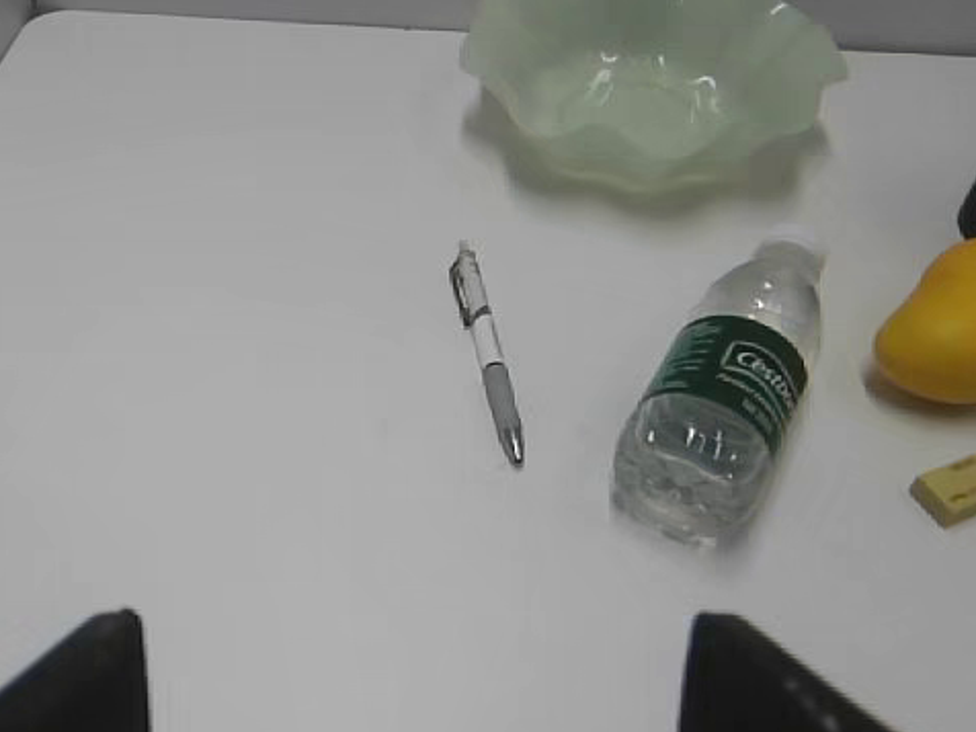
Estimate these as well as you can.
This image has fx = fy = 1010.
Question: Is the bottle at (704,431) more than 3 cm in width? (Y/N)
Answer: Y

Question: Estimate depth: the grey pen. Measure in centimetres. Reply in plain English.
Answer: Maybe 51 cm.

Question: camera to the bottle at (704,431) distance pls
Measure in centimetres. Reply in plain English.
Answer: 39 cm or so.

